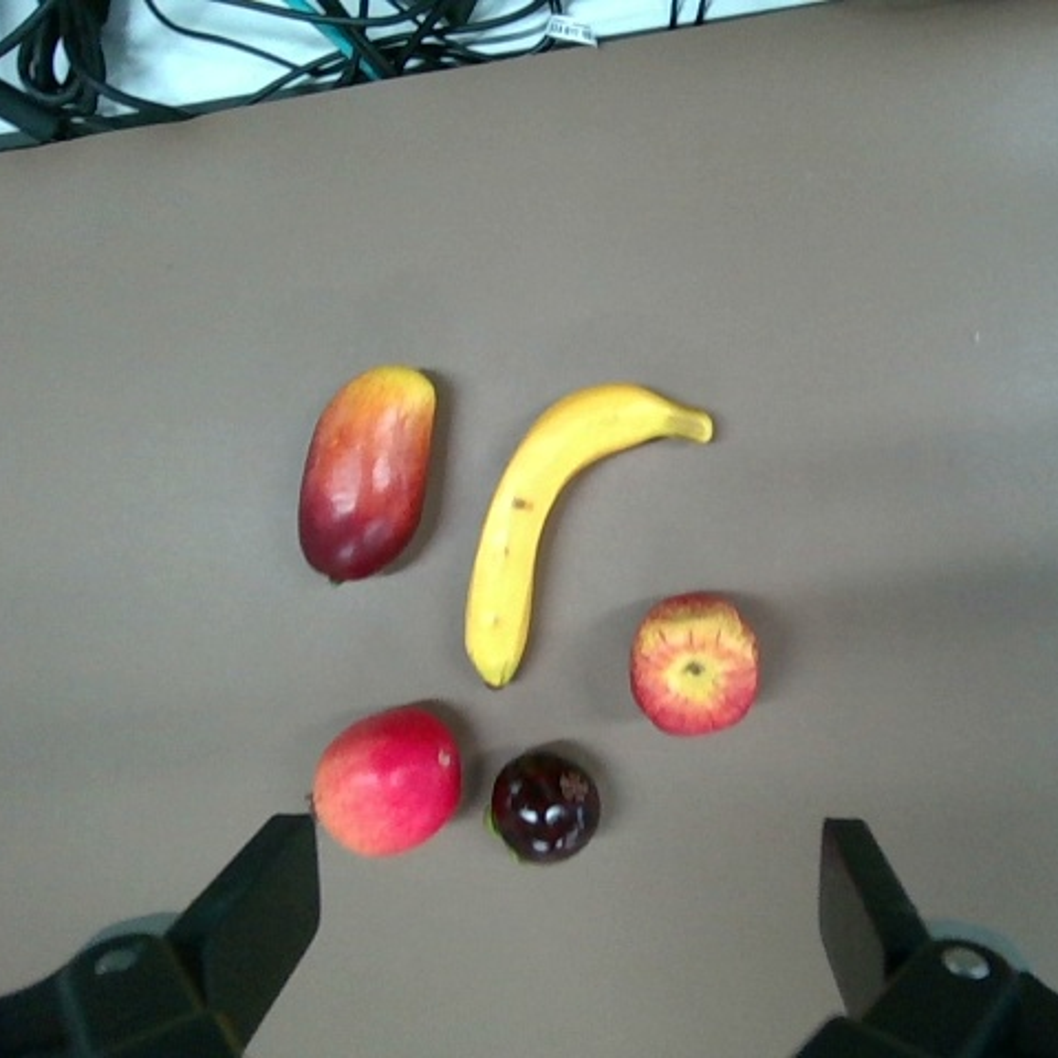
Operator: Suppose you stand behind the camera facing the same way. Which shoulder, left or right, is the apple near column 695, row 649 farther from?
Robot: left
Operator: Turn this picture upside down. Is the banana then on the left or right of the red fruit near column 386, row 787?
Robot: left
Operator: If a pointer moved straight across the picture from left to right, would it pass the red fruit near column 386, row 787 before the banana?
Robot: yes
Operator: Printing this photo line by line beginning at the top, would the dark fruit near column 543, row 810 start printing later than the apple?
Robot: yes
